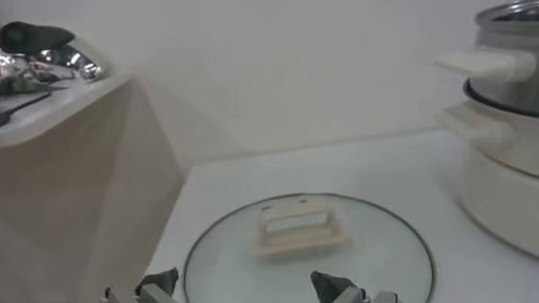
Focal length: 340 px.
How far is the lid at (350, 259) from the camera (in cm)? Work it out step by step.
Real size: about 28.2 cm
Edges: (195, 243), (435, 269)
Apparent size = sqrt((435 - 195)^2 + (269 - 243)^2) = 241 px
Distance from the camera = focal length * real size / apparent size = 340 * 28.2 / 241 = 39.8 cm
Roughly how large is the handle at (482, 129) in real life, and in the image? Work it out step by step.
Real size: about 7.5 cm
Edges: (446, 110), (509, 144)
Apparent size = sqrt((509 - 446)^2 + (144 - 110)^2) = 72 px
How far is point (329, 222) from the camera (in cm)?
38.3
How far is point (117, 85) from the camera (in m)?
0.575
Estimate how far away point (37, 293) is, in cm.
94.8
